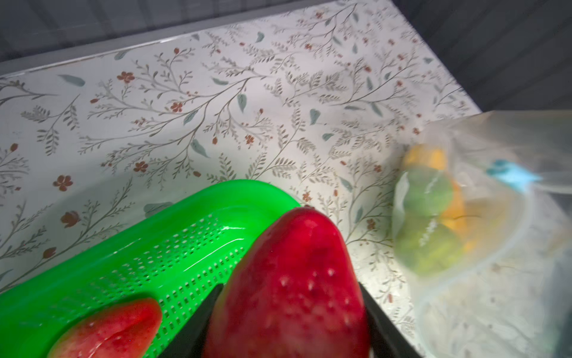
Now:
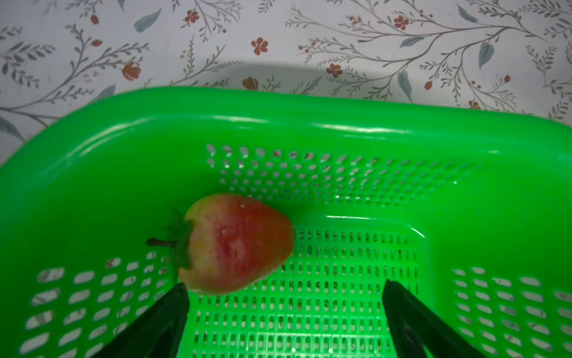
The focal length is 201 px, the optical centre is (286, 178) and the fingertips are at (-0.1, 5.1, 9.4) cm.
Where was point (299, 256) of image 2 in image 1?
[175, 313]
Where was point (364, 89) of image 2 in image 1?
[171, 168]
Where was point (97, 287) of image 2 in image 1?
out of view
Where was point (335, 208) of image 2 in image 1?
[185, 263]
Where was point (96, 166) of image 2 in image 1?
out of view
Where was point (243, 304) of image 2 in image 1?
out of view
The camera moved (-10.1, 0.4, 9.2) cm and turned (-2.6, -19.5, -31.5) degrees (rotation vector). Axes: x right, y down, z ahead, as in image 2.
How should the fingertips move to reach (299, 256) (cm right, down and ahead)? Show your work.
In image 1: (175, 313)
Lens distortion: small
Without the rotation = (175, 313) rotated by (2.6, 19.5, 31.5) degrees = (211, 234)
Disparity in x = 211 − 299 = -88 px
Pixels from centre = 211 − 286 = -75 px
Depth = (focal length × move right − pixels from centre × move ahead) / disparity = (201 × (-10.1) − (-75) × 9.2) / (-88) = (-2030.1 − (-690)) / (-88) = -1340.1 / (-88) = 15.2 cm
Right of the camera ≈ 1.0 cm
Down from the camera ≈ 5.5 cm
From the fingertips = (right, down, depth) − fingertips = (1.0, 5.5, 15.2) − (-0.1, 5.1, 9.4) = (1.1, 0.4, 5.8) cm
Between the fingers? no
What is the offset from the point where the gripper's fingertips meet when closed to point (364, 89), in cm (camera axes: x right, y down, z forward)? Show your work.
In image 1: (171, 168)
Lens distortion: small
Without the rotation = (171, 168) rotated by (2.6, 19.5, 31.5) degrees = (267, 125)
Disparity in x = 267 − 364 = -97 px
Pixels from centre = 267 − 286 = -19 px
Depth = (focal length × move right − pixels from centre × move ahead) / disparity = (201 × (-10.1) − (-19) × 9.2) / (-97) = (-2030.1 − (-174.8)) / (-97) = -1855.3 / (-97) = 19.1 cm
Right of the camera ≈ 7.5 cm
Down from the camera ≈ -8.0 cm
From the fingertips = (right, down, depth) − fingertips = (7.5, -8.0, 19.1) − (-0.1, 5.1, 9.4) = (7.6, -13.1, 9.7) cm
Between the fingers? no
